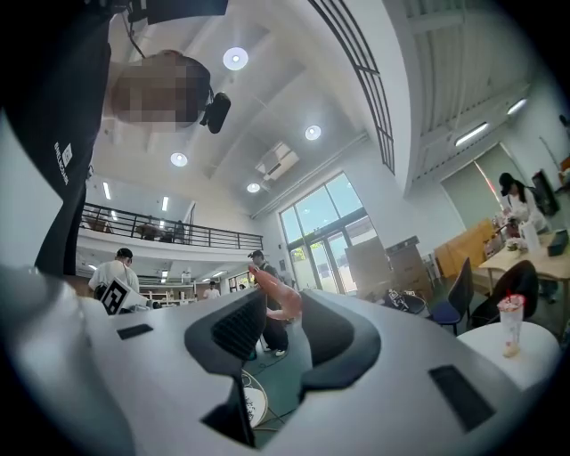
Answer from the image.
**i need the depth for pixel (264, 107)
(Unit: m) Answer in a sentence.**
Pixel (264, 107) appears at a camera distance of 3.346 m.

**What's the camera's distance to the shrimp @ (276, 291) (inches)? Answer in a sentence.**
The estimated depth of the shrimp @ (276, 291) from the camera is 4.0 in.

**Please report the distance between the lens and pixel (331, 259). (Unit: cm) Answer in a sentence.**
Pixel (331, 259) is at a depth of 451.8 cm.

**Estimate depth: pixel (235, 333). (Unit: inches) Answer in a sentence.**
In camera coordinates, pixel (235, 333) has a depth of 2.5 in.

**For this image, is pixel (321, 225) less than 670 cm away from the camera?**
Yes.

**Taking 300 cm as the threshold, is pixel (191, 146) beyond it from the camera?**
Yes.

